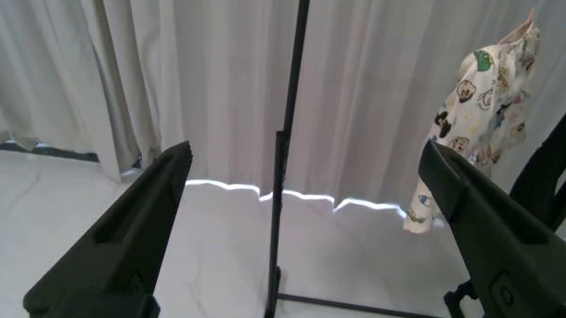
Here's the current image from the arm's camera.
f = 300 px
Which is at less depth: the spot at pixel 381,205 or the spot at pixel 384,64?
the spot at pixel 384,64
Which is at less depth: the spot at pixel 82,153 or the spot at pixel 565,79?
the spot at pixel 565,79
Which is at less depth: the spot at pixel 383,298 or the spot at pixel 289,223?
the spot at pixel 383,298
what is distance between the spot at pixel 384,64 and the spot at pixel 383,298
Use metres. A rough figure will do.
1.0 m
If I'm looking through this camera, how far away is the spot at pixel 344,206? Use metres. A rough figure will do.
1.6 m
